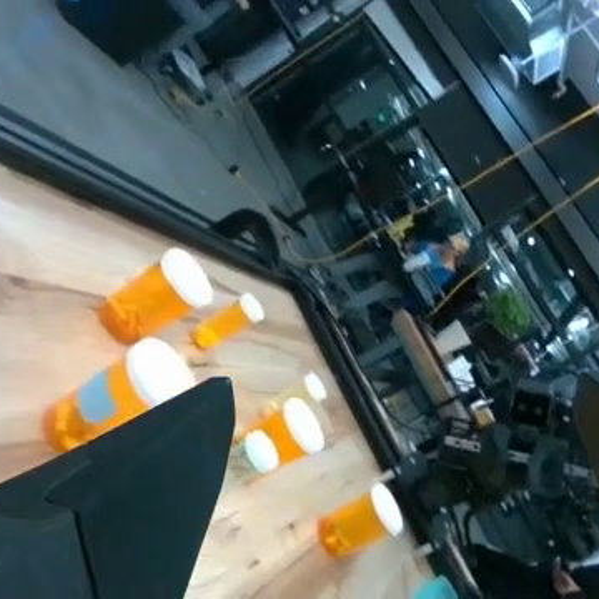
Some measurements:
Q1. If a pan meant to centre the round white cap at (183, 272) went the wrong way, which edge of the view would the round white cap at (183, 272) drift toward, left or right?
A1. left

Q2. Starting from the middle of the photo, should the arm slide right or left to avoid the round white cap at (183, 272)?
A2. right

